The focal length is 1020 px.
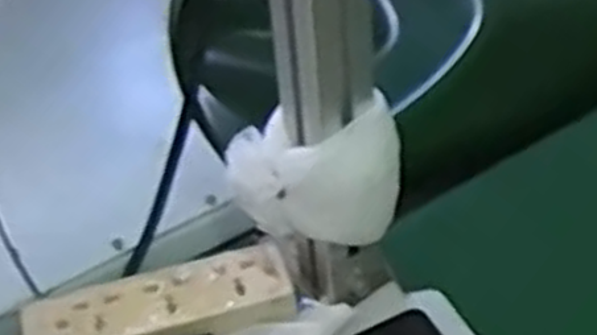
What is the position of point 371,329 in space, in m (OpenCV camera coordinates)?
(0.047, 0.104, 0.648)

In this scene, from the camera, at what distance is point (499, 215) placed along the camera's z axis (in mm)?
768

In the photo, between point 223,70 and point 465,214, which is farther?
point 223,70

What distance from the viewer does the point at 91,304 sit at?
0.670 meters

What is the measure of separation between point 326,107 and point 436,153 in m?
0.291

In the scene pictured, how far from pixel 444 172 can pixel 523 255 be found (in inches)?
3.96

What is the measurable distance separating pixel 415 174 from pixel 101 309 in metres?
0.289

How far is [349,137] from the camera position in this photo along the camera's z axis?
582 millimetres

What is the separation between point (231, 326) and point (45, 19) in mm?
371

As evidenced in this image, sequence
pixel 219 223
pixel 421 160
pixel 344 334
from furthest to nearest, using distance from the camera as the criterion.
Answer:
pixel 421 160 → pixel 219 223 → pixel 344 334

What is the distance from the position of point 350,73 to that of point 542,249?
0.289 metres

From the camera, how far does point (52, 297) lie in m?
0.680

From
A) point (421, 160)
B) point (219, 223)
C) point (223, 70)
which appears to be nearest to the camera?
point (219, 223)

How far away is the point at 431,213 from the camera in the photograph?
763mm

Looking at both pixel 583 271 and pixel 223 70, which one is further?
pixel 223 70

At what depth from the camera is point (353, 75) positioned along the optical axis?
56.0 centimetres

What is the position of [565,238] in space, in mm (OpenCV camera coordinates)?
(205, 54, 770)

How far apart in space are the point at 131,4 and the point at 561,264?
436 mm

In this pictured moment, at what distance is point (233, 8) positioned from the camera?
934 millimetres

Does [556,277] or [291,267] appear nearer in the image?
[291,267]

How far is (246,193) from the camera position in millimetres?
606

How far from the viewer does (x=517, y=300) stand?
77.2 cm

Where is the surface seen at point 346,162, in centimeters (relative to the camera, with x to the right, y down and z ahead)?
(2.8, -0.3, 58.9)
